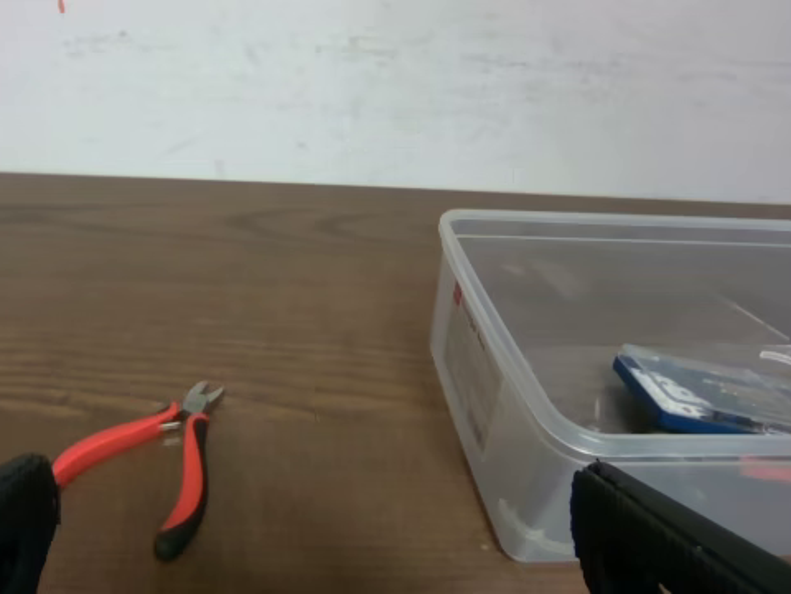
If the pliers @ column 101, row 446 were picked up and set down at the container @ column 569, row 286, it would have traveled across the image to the right.
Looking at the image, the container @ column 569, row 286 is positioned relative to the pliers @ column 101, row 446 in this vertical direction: up.
